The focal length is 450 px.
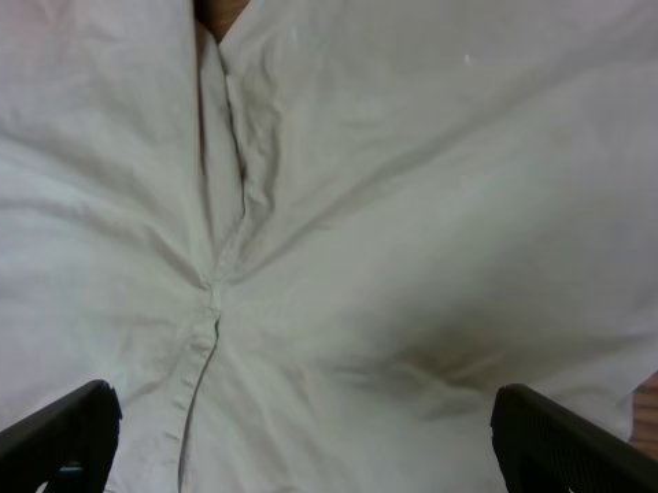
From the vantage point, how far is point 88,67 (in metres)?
0.337

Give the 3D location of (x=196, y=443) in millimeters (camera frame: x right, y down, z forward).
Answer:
(-93, 139, 308)

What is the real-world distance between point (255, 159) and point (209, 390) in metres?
0.163

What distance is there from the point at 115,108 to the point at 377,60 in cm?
20.1

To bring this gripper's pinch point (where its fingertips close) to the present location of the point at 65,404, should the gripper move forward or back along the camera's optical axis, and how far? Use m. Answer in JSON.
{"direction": "back", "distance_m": 0.019}

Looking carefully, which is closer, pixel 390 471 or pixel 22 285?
pixel 390 471

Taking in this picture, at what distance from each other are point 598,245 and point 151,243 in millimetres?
283

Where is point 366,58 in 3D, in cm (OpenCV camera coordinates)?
(2.3, -11.7, 27.7)

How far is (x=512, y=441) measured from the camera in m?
0.090

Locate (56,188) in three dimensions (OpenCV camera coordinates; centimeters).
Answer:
(-22.0, -4.7, 34.5)

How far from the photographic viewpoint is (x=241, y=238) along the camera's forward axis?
299 mm

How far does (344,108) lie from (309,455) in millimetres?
222

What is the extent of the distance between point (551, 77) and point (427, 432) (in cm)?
21.3

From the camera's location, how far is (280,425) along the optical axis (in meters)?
0.291

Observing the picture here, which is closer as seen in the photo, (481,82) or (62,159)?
(481,82)

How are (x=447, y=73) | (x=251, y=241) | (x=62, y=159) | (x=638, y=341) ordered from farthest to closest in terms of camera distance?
(x=62, y=159), (x=251, y=241), (x=447, y=73), (x=638, y=341)

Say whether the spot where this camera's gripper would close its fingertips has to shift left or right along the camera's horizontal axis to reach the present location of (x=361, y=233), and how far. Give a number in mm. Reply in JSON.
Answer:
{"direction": "right", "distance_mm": 25}

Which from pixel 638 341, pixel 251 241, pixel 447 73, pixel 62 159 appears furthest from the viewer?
pixel 62 159

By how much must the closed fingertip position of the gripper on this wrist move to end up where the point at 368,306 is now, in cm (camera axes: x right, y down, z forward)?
(2.9, 0.2, 18.1)

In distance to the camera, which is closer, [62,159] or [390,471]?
[390,471]

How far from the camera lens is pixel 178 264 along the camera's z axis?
313mm

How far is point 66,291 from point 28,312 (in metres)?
0.046

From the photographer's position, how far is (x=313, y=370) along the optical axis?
28.5 centimetres

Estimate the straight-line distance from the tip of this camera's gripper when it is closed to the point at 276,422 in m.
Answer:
0.215

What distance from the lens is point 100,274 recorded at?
1.089ft

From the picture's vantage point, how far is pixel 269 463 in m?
0.292

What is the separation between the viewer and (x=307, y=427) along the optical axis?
285mm
